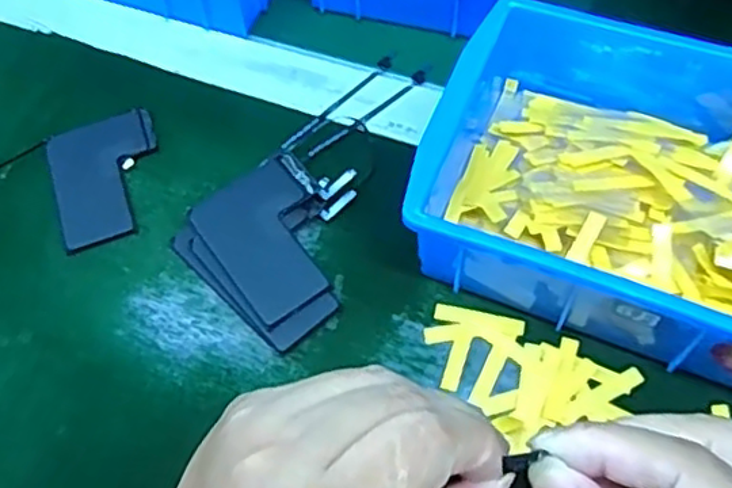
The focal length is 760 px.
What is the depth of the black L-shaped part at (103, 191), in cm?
41.0
